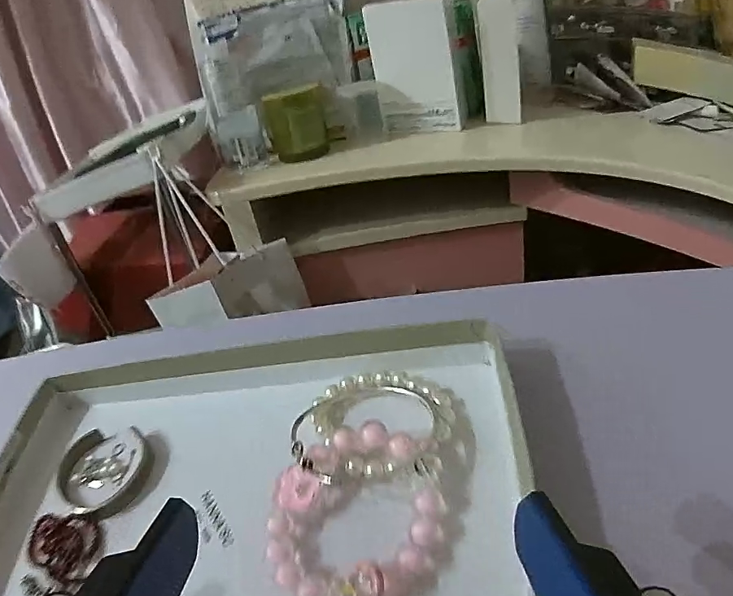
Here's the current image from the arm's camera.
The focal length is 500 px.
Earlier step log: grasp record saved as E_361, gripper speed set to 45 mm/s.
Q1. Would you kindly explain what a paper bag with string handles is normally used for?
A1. It is normally used for carrying purchases or gifts.

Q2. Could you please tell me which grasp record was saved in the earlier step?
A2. It was E_361.

Q3. Depth reading at the spot at pixel (12,318) (centimeters)? Answer in a sentence.
A3. The depth is 99.2 cm.

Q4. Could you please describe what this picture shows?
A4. A shallow box holding beaded and metal jewellery sits on a pale purple surface between two dark gripper fingers, with a cluttered curved desk and a pink curtain behind.

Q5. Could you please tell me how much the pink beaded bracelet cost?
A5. Sorry, the photo can't show its price.

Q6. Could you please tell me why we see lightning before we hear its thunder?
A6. Light travels much faster through air than sound does.

